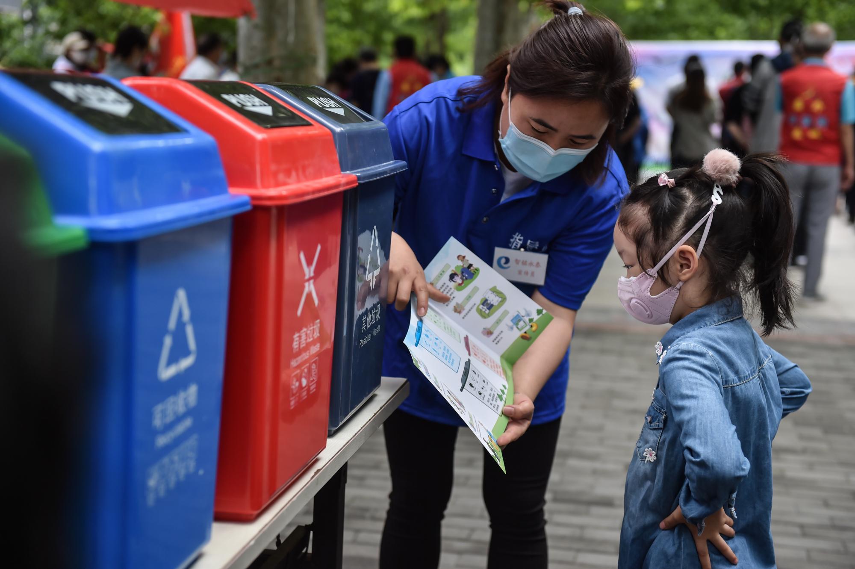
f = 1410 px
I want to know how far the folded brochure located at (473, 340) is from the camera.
Depth: 206 centimetres.
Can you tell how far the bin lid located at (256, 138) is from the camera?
148 centimetres, roughly.
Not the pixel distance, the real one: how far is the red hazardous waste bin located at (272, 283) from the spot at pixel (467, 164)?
approx 67 centimetres
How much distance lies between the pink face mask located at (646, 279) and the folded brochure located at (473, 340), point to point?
Close to 28 centimetres.
